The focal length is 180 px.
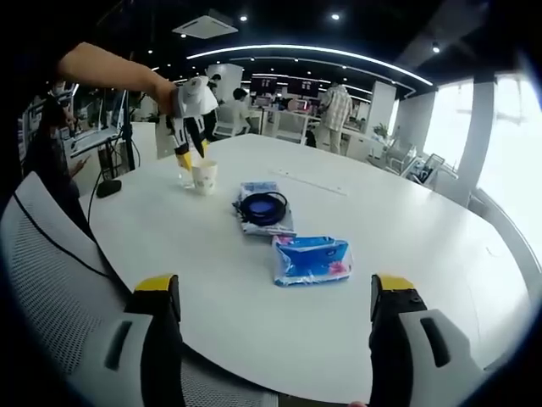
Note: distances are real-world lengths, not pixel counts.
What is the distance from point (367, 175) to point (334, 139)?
211.9 centimetres

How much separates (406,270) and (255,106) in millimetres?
3861

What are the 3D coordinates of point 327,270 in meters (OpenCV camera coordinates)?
(0.092, 0.121, 0.283)

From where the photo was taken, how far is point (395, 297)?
2.72 inches

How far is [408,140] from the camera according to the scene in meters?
3.908

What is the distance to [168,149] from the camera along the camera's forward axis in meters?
3.126

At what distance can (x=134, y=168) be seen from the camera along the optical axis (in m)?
0.757

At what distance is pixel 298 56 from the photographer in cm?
402.5

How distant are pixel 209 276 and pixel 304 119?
2544mm

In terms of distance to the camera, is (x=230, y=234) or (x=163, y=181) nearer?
(x=230, y=234)

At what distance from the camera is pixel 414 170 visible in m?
1.823

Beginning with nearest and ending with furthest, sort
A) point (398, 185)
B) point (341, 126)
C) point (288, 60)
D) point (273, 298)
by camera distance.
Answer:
point (273, 298) < point (398, 185) < point (341, 126) < point (288, 60)

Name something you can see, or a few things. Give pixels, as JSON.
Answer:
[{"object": "clear glass", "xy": [185, 175]}]

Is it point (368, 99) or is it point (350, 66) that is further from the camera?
point (368, 99)

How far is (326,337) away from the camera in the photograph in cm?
18.4

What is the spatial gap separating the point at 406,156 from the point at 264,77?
3074mm

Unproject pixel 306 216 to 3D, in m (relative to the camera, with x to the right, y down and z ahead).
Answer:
(0.081, 0.041, 0.436)

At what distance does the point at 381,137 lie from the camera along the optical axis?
2.933 m
